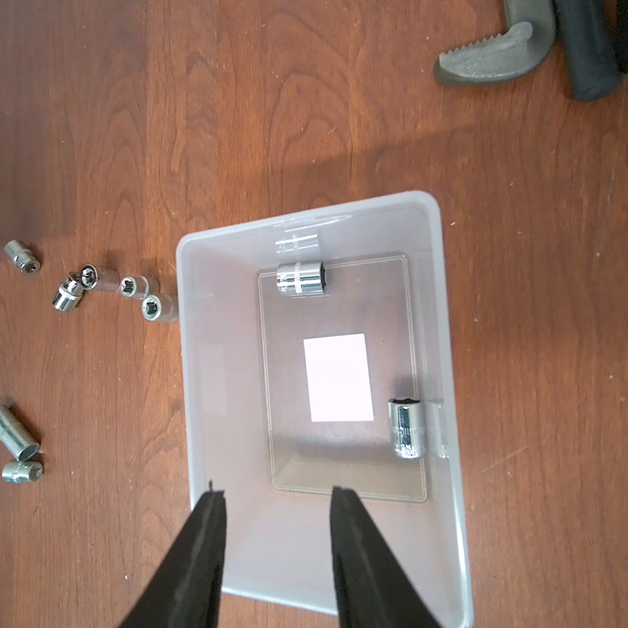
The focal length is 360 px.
Dragging the chrome socket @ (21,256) to the left in the image: toward the centre or away from the centre? -> away from the centre
If this photo were printed on thin paper and viewed from the printed side, on which side would the chrome socket be: left or right? -> left
